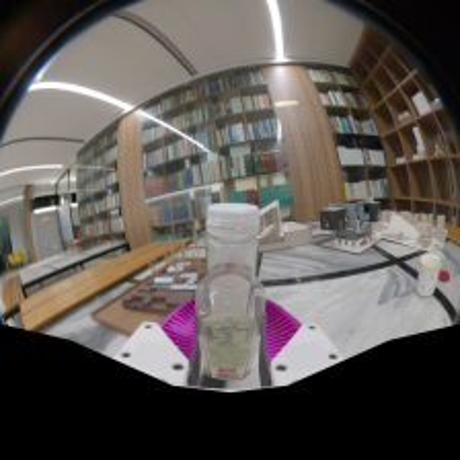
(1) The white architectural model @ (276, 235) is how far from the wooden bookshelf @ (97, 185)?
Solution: 389.6 cm.
